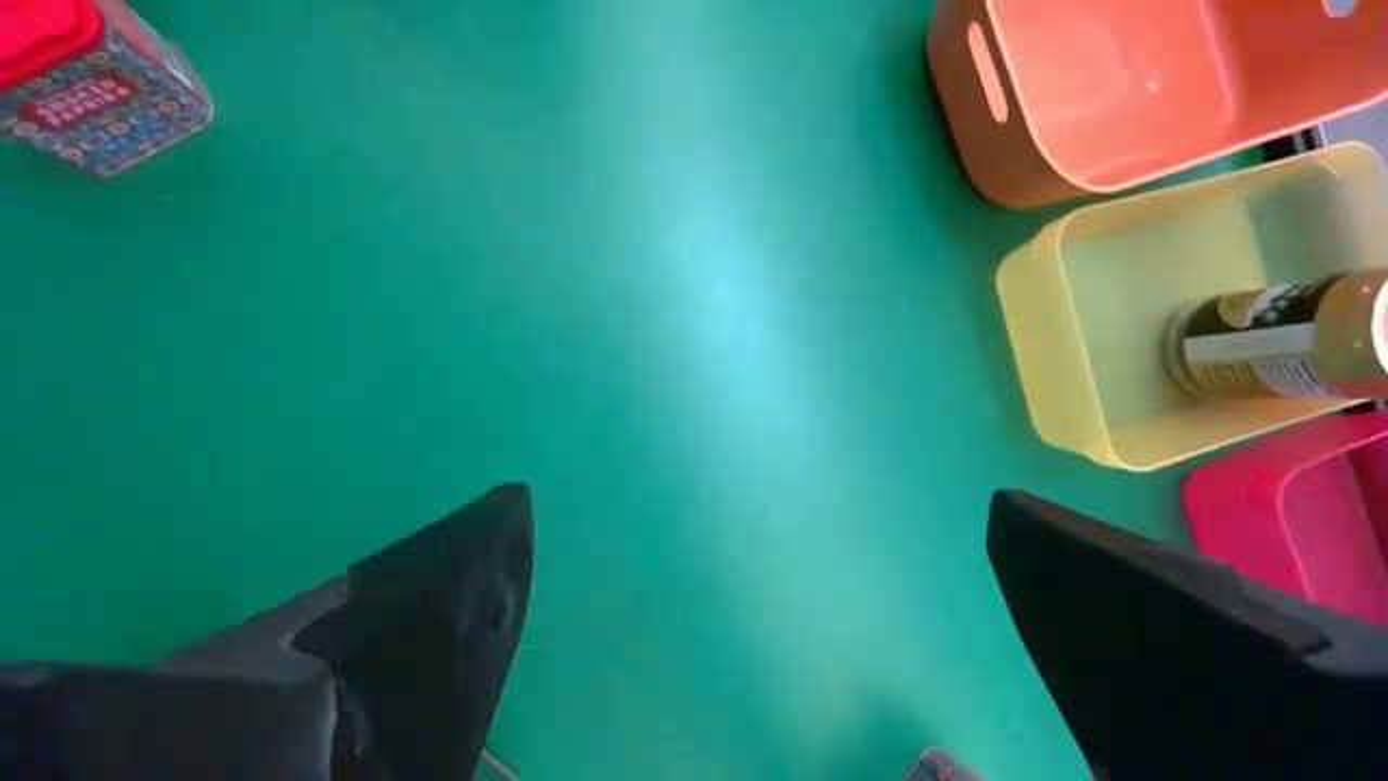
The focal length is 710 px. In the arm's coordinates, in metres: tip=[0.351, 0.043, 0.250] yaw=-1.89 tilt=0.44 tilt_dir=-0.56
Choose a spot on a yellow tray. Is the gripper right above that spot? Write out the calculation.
Yellow tray: pixel (1274, 224)
Going straight down, the gripper lands at: (670, 462)
Gap right in the image ≈ 0.343 m
Gap up in the image ≈ 0.135 m
Image right, in the arm's axes = (cos(yaw), sin(yaw)) = (cos(-1.89), sin(-1.89)) = (-0.314, -0.949)
Image up, in the arm's axes = (-sin(yaw), cos(yaw)) = (0.949, -0.314)
Move = gap right × image right + gap up × image up = 0.343 × (-0.314, -0.949) + 0.135 × (0.949, -0.314) = (0.020, -0.368) m
New position = tip + move = (0.351, 0.043) + (0.020, -0.368) = (0.371, -0.325) m
Length of the move = √(0.020² + (-0.368)²) = 0.369 m
Lined up (within 0.02 m)? 0.369 ≥ 0.02, so no
